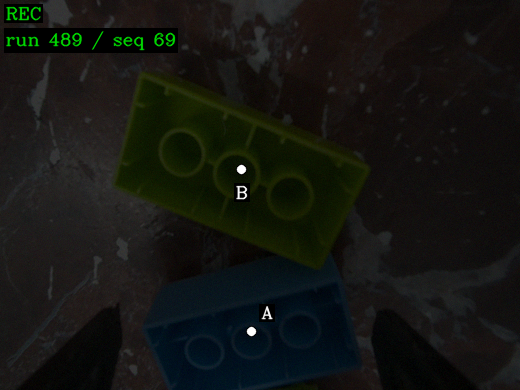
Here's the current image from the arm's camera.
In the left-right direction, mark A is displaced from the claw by 4mm right.
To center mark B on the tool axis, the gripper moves 1mm right and 46mm up.
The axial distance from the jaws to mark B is 13mm.
